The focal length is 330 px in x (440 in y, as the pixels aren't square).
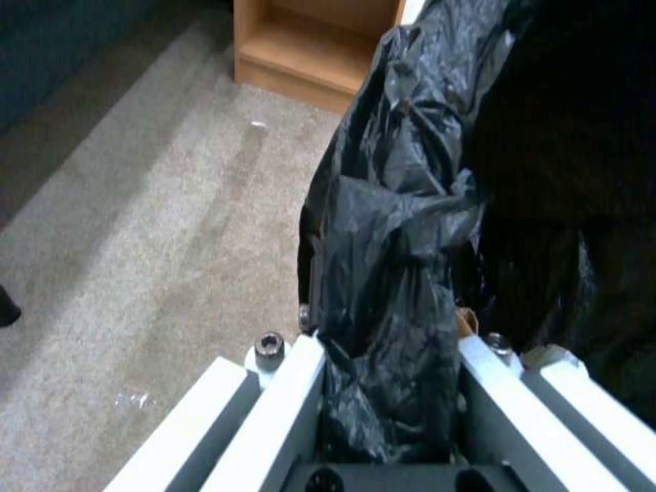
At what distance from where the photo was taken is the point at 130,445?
16.68 inches

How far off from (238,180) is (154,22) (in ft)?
1.938

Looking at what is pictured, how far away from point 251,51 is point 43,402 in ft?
2.355

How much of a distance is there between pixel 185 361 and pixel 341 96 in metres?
0.633

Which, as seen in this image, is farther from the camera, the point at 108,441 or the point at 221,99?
the point at 221,99

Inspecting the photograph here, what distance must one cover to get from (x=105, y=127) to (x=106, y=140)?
0.118 feet

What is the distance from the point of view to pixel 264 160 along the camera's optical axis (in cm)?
76.7

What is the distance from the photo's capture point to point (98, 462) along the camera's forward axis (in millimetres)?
409

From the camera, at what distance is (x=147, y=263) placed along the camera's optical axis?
570 mm

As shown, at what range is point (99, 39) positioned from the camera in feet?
2.282

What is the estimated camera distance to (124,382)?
0.463m

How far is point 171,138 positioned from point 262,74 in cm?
28.2

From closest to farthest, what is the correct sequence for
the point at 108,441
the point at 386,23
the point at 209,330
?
the point at 108,441
the point at 209,330
the point at 386,23

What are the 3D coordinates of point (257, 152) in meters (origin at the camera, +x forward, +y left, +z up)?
(0.778, 0.160, 0.161)

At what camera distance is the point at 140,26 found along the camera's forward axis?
38.09 inches

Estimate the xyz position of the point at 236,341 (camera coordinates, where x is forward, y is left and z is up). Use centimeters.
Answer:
(52.7, 14.2, -11.3)

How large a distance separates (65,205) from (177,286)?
25.2 centimetres

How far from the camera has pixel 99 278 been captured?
1.770 ft

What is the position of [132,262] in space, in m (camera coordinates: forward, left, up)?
(0.566, 0.329, -0.022)

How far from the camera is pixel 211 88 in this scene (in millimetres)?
883

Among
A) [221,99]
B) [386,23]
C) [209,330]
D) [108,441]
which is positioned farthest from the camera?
[386,23]

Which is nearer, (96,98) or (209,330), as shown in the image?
(209,330)

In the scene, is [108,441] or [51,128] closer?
[108,441]
